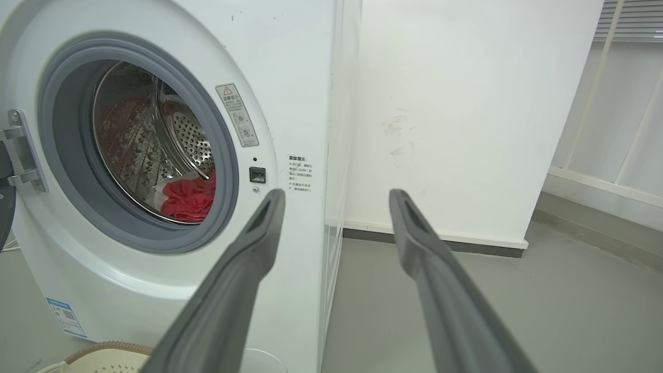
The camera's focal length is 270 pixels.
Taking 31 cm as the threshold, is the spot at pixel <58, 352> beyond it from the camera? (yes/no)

yes

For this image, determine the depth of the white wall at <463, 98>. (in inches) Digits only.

33.6

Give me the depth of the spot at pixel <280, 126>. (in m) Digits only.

0.323

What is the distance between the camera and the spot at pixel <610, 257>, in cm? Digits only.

103.1

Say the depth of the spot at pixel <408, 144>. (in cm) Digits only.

94.2

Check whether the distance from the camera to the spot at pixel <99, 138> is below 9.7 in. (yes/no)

no

